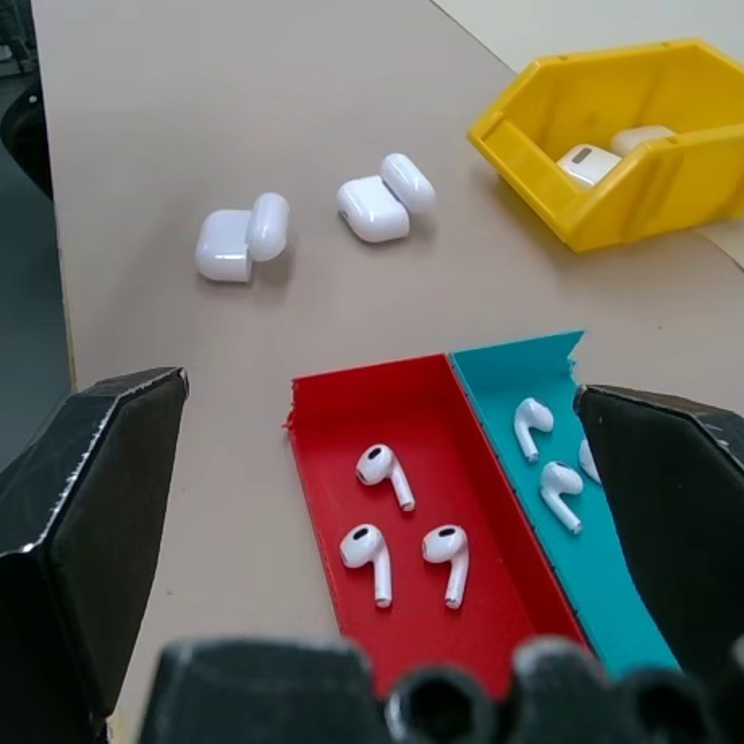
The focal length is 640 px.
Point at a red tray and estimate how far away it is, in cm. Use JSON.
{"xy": [410, 405], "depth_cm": 30.0}
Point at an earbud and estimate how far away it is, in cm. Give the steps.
Location: (364, 545)
Edges: (353, 529), (390, 603)
Size in the image = sqrt((390 - 353)^2 + (603 - 529)^2) = 83 px
Real size ≈ 3.1 cm
Depth = focal length * real size / size in the image = 640 * 3.1 / 83 = 23.9 cm
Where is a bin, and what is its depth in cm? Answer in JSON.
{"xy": [720, 185], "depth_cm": 38.9}
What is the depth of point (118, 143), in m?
0.450
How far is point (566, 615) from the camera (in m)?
0.220
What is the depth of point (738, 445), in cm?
6.9
